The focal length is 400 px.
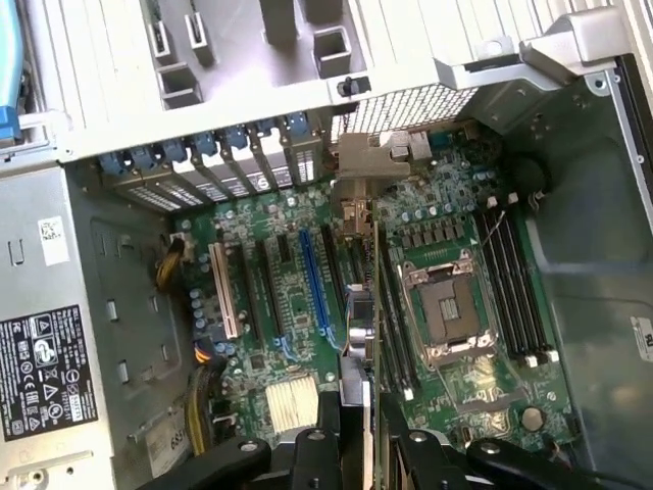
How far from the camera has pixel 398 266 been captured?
37.2 centimetres

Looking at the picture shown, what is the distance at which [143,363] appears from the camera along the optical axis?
0.886ft

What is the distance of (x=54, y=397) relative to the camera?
216 millimetres

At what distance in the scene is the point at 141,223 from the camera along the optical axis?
319 millimetres

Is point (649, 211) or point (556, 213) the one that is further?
point (556, 213)

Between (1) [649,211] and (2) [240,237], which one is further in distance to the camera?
(2) [240,237]

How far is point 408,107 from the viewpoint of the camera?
0.28m

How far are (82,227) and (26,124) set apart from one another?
0.297 feet

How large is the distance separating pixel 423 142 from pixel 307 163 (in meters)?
0.11

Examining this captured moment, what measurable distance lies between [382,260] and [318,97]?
183 millimetres

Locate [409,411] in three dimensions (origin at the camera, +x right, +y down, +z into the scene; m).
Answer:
(0.075, 0.145, 0.358)

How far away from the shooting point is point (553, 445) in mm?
347

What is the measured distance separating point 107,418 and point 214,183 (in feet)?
0.57

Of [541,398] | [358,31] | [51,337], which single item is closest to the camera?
[51,337]

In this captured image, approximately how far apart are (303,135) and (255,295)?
0.16 meters

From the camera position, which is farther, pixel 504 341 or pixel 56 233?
pixel 504 341

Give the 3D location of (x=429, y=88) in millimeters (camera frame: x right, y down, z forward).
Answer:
(62, -97, 240)

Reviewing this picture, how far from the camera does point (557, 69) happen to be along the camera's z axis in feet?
0.79

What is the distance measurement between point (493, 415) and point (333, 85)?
0.31m

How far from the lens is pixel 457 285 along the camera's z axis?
371 mm

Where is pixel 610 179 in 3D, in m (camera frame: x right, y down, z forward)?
(0.183, -0.045, 0.255)

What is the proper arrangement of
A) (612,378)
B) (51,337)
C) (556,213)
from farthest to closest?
(556,213), (612,378), (51,337)

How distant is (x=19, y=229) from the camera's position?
0.732 feet
